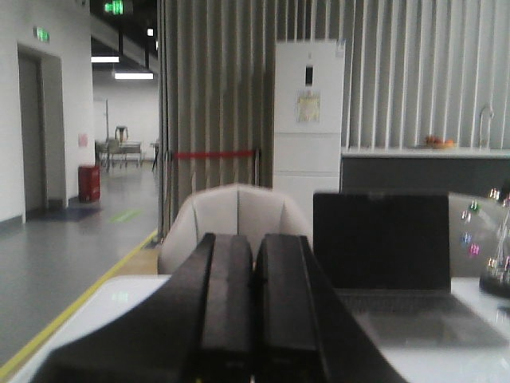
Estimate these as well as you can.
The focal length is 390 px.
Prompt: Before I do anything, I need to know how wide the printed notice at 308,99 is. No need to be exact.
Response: 0.2 meters

